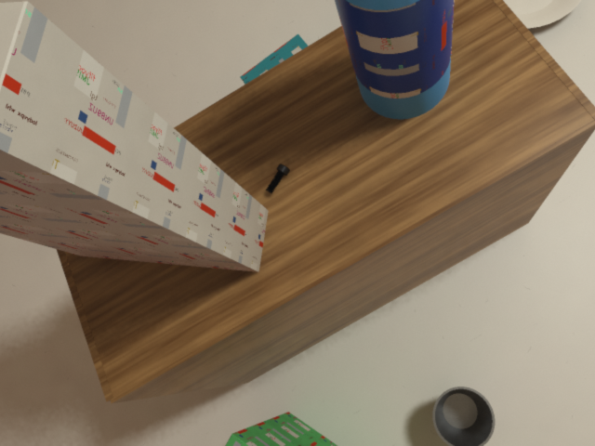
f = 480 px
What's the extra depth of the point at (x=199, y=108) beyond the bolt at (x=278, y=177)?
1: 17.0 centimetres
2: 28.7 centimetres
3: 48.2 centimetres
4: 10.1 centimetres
3
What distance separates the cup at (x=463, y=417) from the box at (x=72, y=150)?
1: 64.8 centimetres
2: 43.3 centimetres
1
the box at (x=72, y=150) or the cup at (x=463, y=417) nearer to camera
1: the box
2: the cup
1
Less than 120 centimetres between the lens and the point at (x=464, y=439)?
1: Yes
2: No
1
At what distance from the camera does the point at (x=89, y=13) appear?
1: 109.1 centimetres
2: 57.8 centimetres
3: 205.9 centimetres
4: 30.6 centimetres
1
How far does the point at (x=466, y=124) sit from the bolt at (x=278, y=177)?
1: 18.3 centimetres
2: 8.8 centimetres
1
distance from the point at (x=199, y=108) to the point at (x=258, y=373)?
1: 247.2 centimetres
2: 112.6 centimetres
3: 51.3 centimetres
3
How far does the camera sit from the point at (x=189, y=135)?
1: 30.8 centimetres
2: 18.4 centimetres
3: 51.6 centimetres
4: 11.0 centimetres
3
